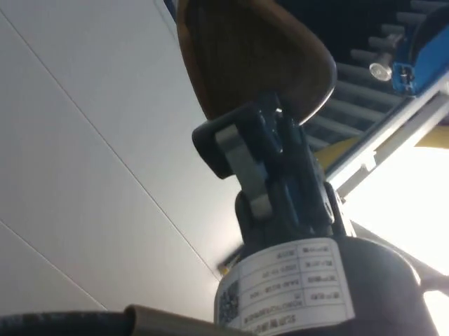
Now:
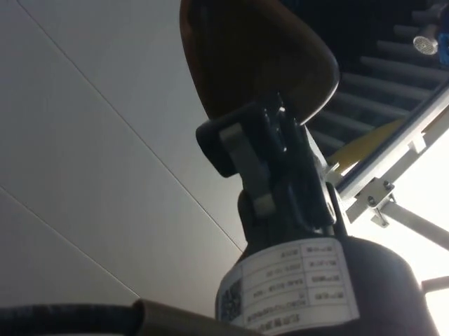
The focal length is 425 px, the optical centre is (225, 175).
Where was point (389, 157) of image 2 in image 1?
[343, 174]
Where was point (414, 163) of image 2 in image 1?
[363, 180]
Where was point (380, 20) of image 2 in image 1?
[339, 43]
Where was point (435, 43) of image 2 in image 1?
[389, 70]
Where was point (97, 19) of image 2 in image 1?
[73, 23]
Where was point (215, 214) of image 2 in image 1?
[177, 220]
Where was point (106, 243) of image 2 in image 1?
[67, 245]
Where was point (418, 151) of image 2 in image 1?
[368, 169]
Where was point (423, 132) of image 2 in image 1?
[374, 151]
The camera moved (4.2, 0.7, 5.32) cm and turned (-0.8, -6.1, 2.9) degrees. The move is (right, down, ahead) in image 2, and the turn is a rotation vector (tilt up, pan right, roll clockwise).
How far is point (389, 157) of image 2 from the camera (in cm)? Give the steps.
Same point in image 1: (343, 174)
Lens distortion: small
With the camera's turn undone = (343, 174) rotated by (0.8, 6.1, -2.9) degrees = (393, 161)
Disparity in x = 393 - 389 = 4 px, too small to triangulate
Estimated depth ≈ 158.6 cm
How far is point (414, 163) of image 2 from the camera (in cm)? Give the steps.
Same point in image 1: (363, 180)
Lens distortion: small
With the camera's turn undone = (363, 180) rotated by (0.8, 6.1, -2.9) degrees = (415, 166)
Disparity in y = 166 - 163 = 3 px, too small to triangulate
Estimated depth ≈ 155.9 cm
